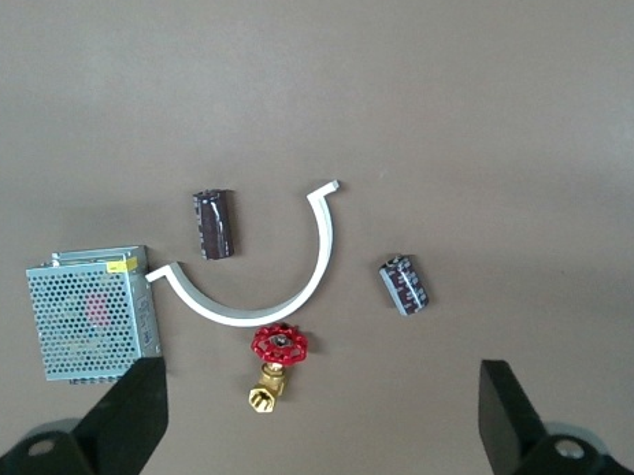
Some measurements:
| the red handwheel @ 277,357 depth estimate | 467 mm |
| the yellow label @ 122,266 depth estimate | 477 mm |
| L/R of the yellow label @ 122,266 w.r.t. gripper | Left |
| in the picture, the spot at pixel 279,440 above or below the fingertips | Below |
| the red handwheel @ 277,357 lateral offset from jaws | 60 mm to the left |
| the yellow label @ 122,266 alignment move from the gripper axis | 201 mm to the left, 36 mm down |
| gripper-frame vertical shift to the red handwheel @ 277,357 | 114 mm down |
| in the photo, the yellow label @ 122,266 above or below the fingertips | Above |
